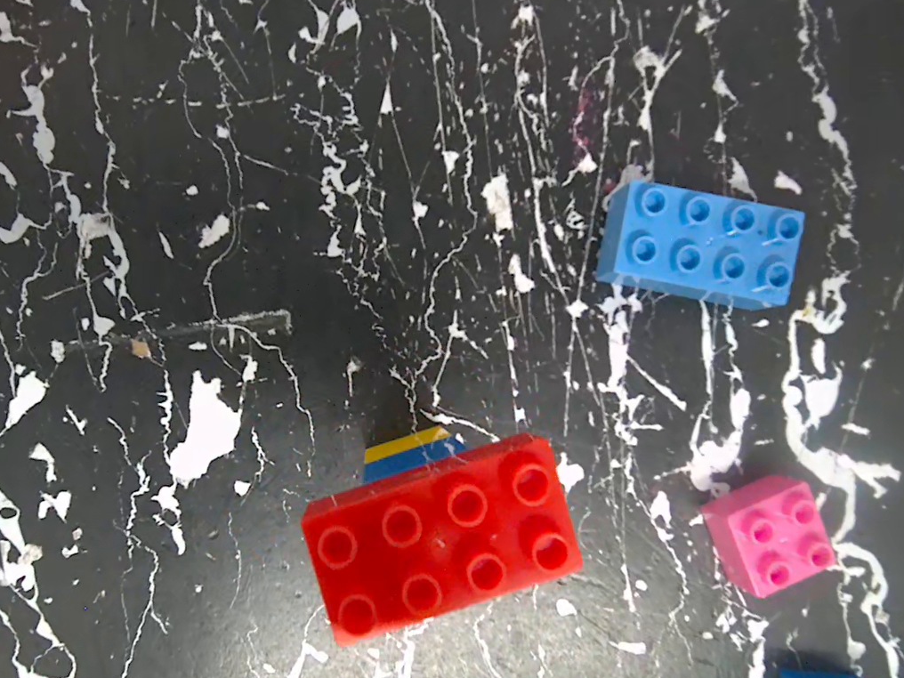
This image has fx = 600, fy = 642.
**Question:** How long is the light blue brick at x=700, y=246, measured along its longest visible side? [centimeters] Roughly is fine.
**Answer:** Somewhere around 7 cm.

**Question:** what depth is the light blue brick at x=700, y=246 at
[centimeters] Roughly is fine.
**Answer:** That's 21 cm.

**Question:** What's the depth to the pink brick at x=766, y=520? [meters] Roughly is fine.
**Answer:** Roughly 0.22 m.

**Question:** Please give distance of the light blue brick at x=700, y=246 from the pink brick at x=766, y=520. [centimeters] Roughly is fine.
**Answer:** About 10 cm.

